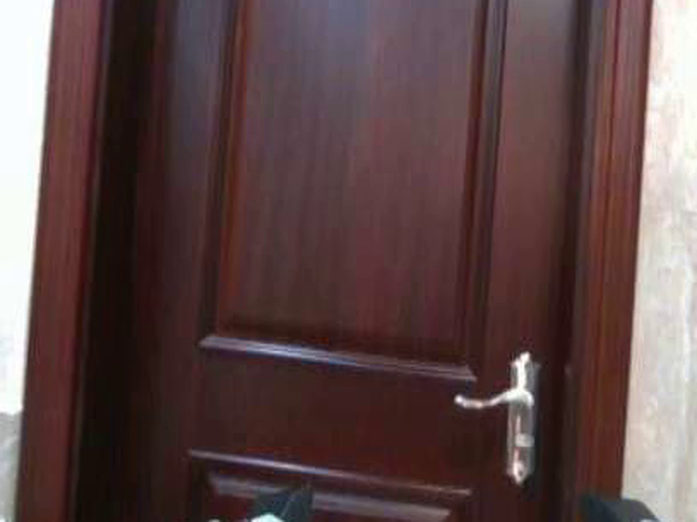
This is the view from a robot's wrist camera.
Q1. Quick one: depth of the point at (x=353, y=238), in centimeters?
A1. 87.9 cm

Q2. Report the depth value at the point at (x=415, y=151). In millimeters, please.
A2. 874 mm

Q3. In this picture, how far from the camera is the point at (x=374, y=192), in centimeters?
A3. 88.0 cm

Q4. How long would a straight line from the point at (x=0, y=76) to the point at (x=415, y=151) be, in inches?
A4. 24.1 in

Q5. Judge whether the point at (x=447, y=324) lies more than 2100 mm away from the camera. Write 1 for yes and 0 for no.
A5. 0

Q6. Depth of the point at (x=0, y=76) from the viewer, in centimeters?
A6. 89.4 cm

